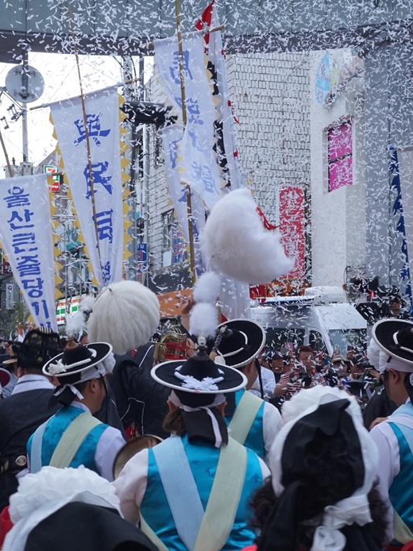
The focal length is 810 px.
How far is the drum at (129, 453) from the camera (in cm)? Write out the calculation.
Endpoints: (112, 475), (159, 437)
Actual size ≈ 27.1 cm
Size in pixels = √((159 − 112)² + (475 − 437)²) = 60 px
Depth = focal length × actual size ÷ size in pixels = 810 × 27.1 ÷ 60 = 365.9 cm
